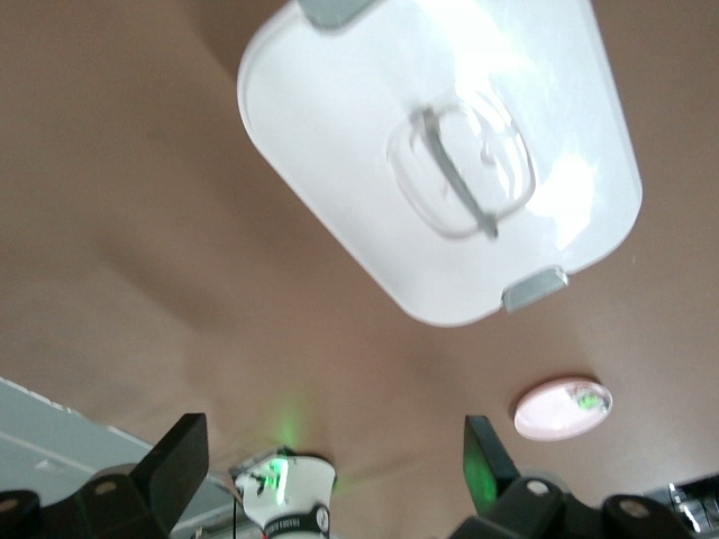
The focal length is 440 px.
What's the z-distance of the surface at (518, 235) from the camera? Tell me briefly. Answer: Somewhere near 38.3 centimetres.
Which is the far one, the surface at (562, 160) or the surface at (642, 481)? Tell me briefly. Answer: Looks like the surface at (642, 481).
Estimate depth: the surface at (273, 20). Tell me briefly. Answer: About 27.4 centimetres.
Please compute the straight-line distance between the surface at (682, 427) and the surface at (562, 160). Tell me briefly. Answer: I get 87.3 centimetres.
